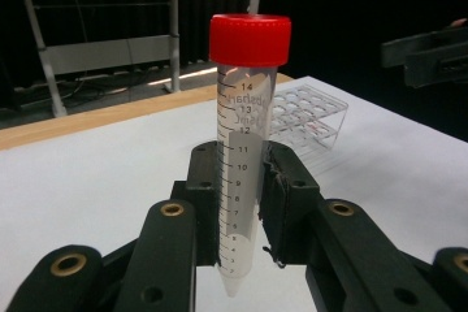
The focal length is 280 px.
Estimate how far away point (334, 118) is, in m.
0.49
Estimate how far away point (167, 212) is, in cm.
7.0
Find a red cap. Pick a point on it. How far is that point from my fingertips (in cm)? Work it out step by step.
Where the fingertips would meet: pixel (237, 175), depth ≈ 11.4 cm
Red cap: pixel (248, 37), depth ≈ 6.7 cm
Forward = object depth − fingertip depth = 6.7 − 11.4 = -4.7 cm
Right of the fingertips ≈ -0.1 cm
Down from the fingertips ≈ -3.6 cm
Straight-line distance = √(forward² + right² + down²) = √((-4.7)² + (-0.1)² + (-3.6)²) = 5.9 cm
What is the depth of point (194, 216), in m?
0.07
